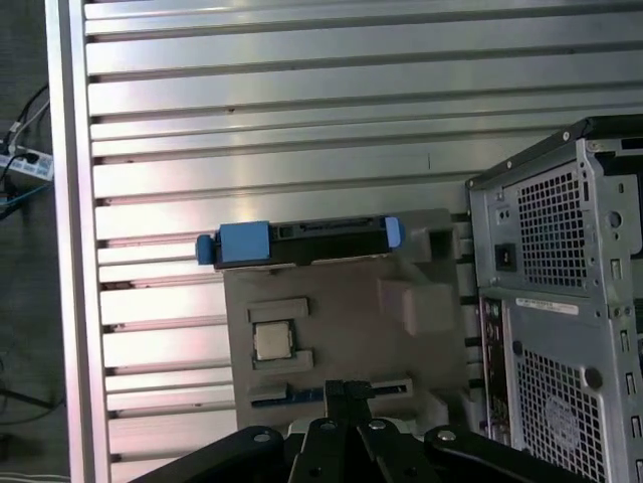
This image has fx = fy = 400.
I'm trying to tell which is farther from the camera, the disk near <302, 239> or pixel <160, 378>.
pixel <160, 378>
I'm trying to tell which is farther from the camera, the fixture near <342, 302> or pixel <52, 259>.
pixel <52, 259>
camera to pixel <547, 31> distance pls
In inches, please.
15.5 in
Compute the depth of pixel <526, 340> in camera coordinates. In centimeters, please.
29.1 cm
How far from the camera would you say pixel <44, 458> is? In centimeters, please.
117.6 cm
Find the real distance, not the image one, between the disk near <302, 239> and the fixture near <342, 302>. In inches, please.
6.3 in
